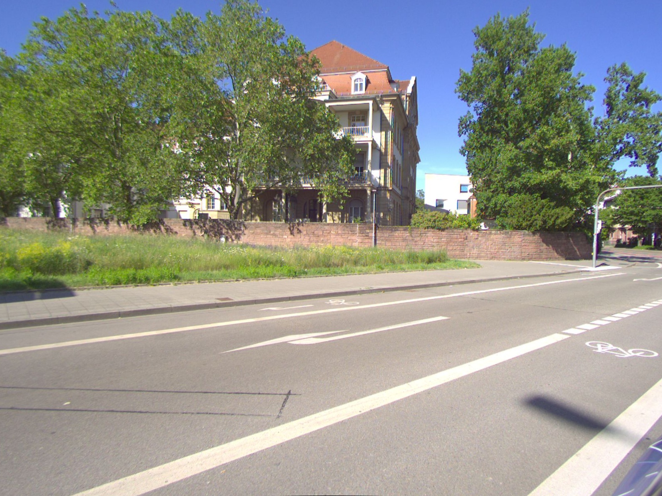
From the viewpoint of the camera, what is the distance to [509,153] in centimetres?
3239

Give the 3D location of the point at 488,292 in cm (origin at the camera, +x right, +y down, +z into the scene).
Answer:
(495, 132, 1285)

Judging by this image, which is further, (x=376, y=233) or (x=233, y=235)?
(x=233, y=235)

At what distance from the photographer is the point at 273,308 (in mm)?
9187

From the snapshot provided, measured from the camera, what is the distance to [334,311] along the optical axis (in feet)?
29.5

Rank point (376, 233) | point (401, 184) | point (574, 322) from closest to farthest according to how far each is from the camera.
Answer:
point (574, 322), point (376, 233), point (401, 184)

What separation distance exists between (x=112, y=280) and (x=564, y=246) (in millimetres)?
34165

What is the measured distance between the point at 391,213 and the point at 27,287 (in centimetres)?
3581

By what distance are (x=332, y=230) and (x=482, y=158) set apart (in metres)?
18.7

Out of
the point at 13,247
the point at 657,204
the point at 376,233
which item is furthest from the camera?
the point at 657,204

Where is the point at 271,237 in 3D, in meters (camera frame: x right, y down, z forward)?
(-4.61, -0.80, 31.67)

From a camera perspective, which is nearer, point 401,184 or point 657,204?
point 401,184

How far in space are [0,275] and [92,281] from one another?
1.98m

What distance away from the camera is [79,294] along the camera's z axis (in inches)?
369

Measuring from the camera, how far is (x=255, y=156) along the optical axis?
1111 inches

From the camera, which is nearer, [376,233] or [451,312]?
[451,312]

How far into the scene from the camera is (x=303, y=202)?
44644 mm

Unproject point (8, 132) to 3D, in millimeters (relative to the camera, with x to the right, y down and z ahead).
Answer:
(-24238, -8420, 30948)

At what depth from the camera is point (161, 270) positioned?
38.5ft

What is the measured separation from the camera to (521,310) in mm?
9296

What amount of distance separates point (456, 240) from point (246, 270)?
67.6 feet

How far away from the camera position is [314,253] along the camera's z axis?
17.9 m

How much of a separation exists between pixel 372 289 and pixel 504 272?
9617 mm
